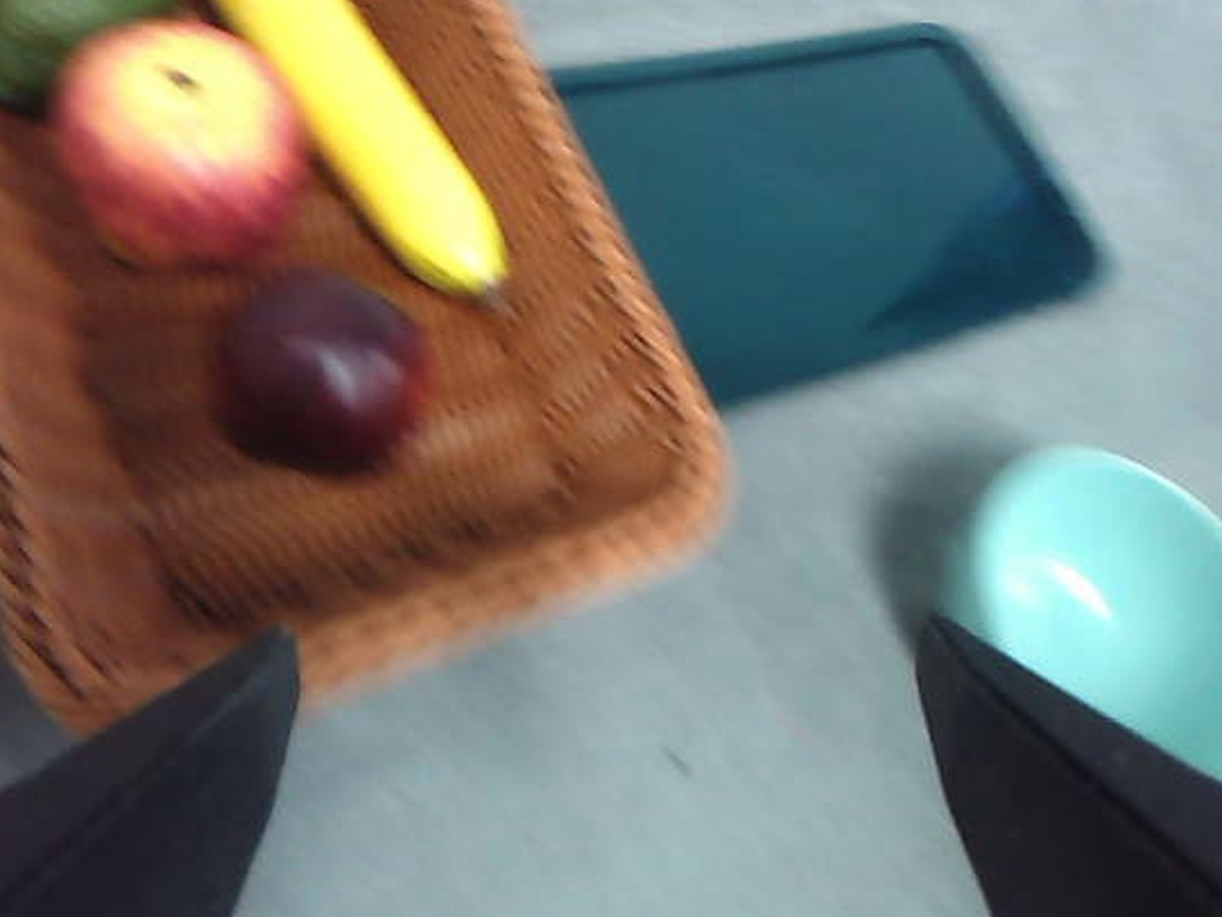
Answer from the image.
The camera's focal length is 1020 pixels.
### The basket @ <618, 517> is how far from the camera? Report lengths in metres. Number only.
0.302

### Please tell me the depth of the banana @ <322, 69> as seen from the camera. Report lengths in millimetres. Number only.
341

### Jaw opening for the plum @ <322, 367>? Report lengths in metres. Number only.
0.057

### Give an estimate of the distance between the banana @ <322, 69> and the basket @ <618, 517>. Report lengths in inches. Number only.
7.0

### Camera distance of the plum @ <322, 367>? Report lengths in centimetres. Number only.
28.2

